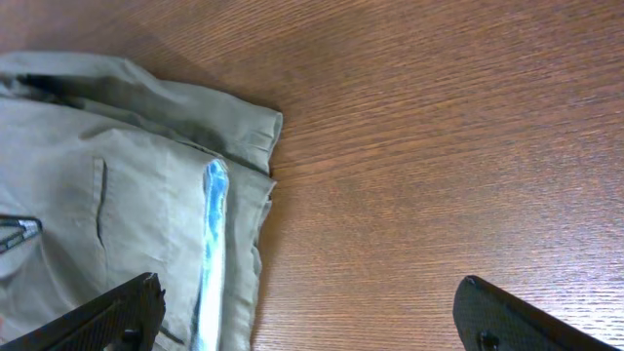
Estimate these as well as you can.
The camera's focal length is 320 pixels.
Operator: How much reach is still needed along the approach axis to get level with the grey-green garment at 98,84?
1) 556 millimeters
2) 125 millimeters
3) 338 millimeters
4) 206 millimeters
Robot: 4
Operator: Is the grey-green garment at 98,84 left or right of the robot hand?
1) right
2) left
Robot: 2
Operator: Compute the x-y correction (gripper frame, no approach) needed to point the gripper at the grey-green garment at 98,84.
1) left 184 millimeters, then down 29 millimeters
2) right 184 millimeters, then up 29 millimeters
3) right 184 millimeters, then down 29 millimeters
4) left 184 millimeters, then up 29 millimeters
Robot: 4
